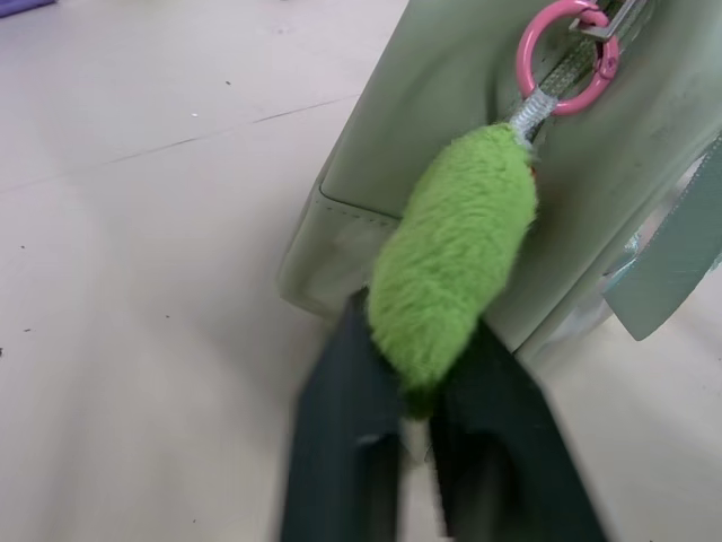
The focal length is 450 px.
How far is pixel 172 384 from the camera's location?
162mm

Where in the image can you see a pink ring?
(563, 59)

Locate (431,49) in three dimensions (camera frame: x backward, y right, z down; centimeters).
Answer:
(-9.7, 1.5, -4.9)

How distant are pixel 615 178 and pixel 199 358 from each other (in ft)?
0.49

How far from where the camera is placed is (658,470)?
186 millimetres

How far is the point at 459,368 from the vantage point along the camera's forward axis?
0.200ft

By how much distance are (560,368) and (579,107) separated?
0.519 ft

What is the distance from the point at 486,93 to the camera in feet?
0.32

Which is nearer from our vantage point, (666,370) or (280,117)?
(666,370)

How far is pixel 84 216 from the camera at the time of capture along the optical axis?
0.687 ft

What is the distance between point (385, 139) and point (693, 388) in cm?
22.4

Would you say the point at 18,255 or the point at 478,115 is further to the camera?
the point at 18,255

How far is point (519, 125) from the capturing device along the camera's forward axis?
87mm

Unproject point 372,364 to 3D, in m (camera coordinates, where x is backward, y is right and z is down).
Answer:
(-0.061, 0.001, 0.013)

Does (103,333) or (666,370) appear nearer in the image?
(103,333)

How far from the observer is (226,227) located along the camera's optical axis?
8.92 inches

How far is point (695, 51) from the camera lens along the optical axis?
0.08 m

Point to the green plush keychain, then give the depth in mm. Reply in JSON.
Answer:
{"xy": [452, 260], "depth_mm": 66}

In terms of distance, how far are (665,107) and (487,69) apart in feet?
0.12
